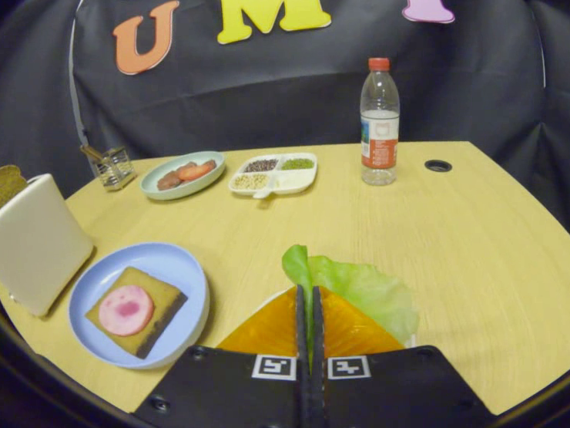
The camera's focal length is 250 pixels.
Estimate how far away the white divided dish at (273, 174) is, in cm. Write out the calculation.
Physical size ≈ 17.9 cm
Edge pixels: (229, 181), (317, 169)
Size in pixels = √((317 - 229)² + (181 - 169)²) = 89 px
Distance from the camera = focal length × physical size / size in pixels = 250 × 17.9 / 89 = 50.3 cm
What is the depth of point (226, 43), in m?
0.624
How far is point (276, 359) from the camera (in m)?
0.062
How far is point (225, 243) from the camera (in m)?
0.318
